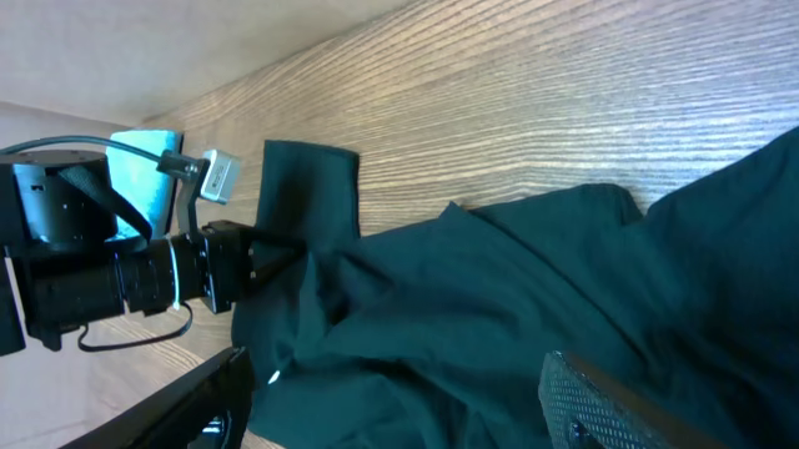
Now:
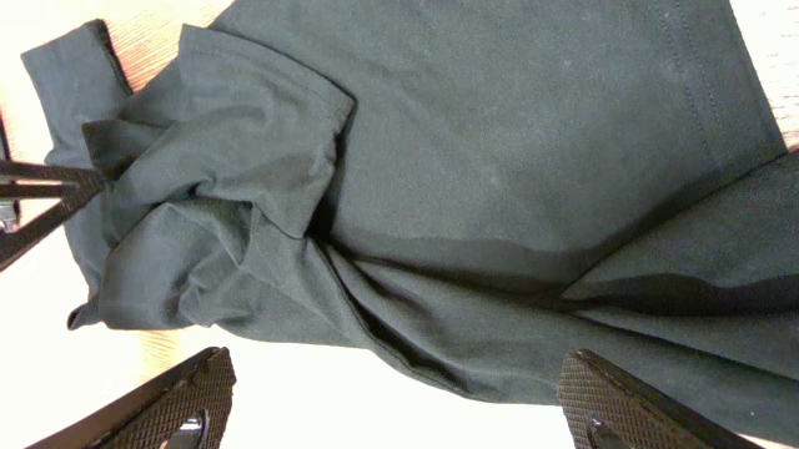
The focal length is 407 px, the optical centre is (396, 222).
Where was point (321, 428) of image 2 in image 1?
out of view
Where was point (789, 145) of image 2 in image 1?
out of view
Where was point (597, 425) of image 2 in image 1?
on the gripper
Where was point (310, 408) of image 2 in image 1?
out of view
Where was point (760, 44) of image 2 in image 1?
out of view
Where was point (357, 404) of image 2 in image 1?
out of view
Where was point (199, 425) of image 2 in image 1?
on the gripper
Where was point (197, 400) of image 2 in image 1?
on the gripper
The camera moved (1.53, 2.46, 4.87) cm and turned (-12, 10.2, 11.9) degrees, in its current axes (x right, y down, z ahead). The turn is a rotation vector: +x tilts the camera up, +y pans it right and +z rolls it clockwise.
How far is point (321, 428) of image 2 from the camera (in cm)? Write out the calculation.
Same point in image 1: out of view, so can't triangulate
Depth by eye ~ 32.3 cm
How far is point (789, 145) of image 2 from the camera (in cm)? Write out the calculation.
Same point in image 1: out of view, so can't triangulate
Depth by eye ~ 15.5 cm
